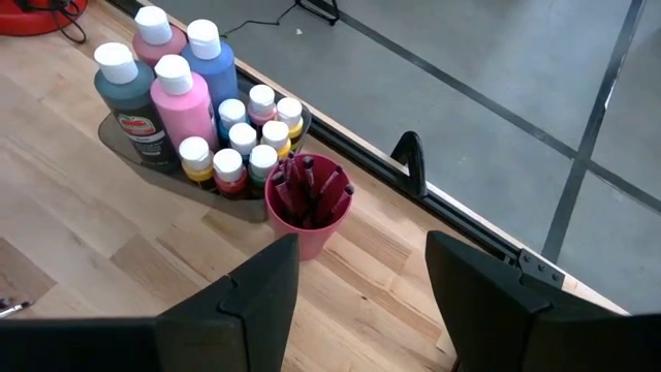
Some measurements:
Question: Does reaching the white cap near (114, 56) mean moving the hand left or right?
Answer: left

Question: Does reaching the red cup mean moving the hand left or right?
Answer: left

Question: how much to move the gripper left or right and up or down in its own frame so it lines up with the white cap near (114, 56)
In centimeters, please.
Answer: left 20.0cm, up 6.0cm

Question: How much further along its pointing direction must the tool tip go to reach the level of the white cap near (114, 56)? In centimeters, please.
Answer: 20.4cm

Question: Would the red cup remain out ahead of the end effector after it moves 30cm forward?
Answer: no

